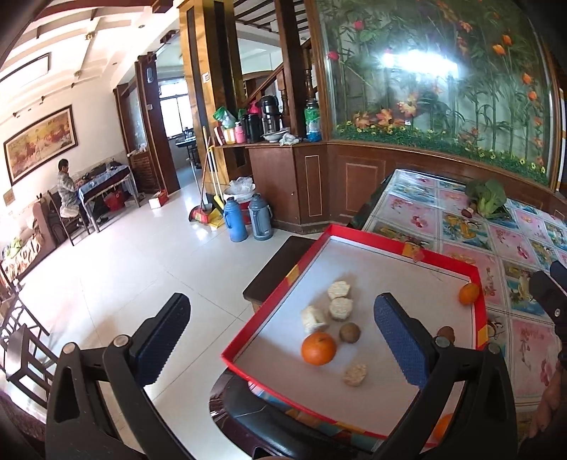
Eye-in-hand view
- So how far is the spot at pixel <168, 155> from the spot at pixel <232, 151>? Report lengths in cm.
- About 176 centimetres
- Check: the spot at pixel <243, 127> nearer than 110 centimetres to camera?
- No
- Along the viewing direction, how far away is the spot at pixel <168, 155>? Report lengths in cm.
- About 296 centimetres
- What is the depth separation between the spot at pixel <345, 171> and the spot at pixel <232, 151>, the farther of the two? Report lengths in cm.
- About 50 centimetres
